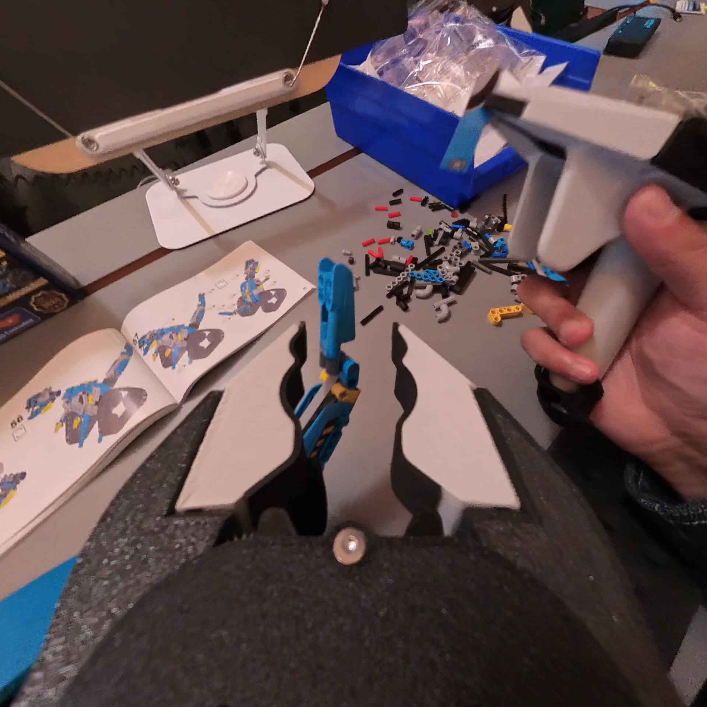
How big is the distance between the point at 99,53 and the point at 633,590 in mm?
546

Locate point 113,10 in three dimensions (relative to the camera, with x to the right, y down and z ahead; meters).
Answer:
(-0.192, -0.276, 0.238)

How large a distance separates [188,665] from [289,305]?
1.011ft

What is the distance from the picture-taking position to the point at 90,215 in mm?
438

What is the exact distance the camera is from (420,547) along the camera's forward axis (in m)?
0.051

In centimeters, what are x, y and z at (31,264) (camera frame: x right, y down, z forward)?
(-32.8, -9.0, 30.2)

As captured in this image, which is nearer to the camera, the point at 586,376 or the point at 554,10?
the point at 586,376

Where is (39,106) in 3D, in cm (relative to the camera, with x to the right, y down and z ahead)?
(-26.3, -20.7, 24.9)

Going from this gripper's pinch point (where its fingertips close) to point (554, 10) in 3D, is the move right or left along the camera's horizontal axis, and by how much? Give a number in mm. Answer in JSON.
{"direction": "right", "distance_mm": 437}

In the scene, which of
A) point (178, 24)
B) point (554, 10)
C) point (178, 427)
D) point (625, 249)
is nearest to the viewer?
point (178, 427)

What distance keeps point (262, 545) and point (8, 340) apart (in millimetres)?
475

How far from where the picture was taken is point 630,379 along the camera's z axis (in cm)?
16.8

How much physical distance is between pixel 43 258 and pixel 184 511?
0.434 meters

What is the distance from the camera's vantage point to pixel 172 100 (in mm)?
277

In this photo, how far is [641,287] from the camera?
0.149 metres

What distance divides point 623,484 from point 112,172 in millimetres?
2520

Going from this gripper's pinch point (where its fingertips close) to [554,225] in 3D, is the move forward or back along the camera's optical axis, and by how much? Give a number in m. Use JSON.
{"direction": "back", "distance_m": 0.021}

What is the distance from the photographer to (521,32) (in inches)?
14.97

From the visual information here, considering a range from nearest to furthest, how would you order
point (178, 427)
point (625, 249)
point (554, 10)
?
point (178, 427), point (625, 249), point (554, 10)

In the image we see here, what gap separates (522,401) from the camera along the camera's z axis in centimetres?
26.0

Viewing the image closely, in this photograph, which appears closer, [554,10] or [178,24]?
[178,24]

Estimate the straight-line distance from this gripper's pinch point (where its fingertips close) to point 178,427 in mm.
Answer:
93

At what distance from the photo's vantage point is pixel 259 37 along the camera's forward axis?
0.277 metres

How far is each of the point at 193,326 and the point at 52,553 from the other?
0.214 metres

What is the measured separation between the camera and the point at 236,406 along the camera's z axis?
3.37 inches

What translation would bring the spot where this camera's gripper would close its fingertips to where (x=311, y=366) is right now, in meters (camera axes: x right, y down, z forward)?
(-0.042, 0.028, 0.141)

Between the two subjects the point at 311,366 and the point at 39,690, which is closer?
the point at 39,690
